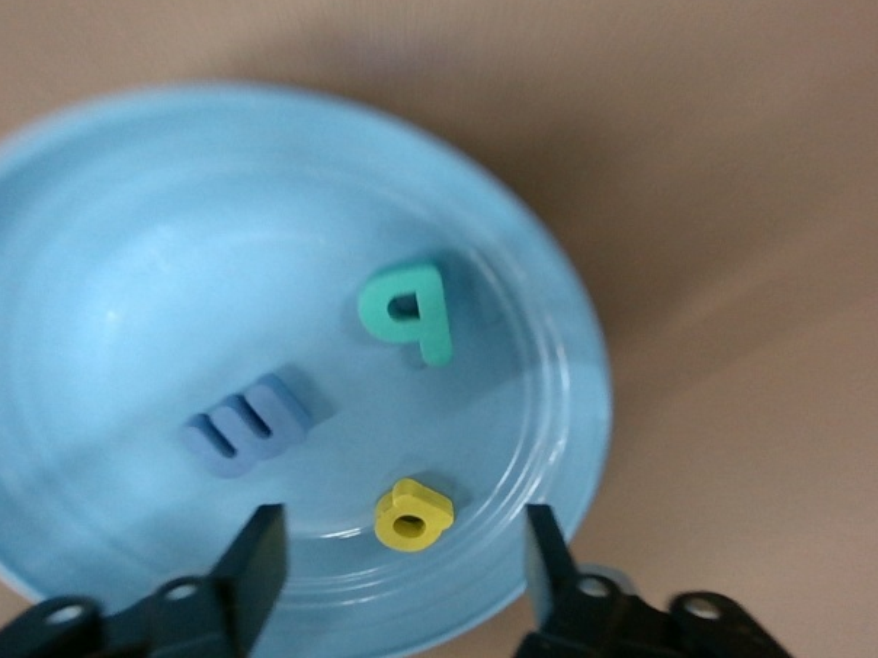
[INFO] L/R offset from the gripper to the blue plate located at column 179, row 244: Left: 62mm.
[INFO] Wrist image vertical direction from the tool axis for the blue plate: Up.
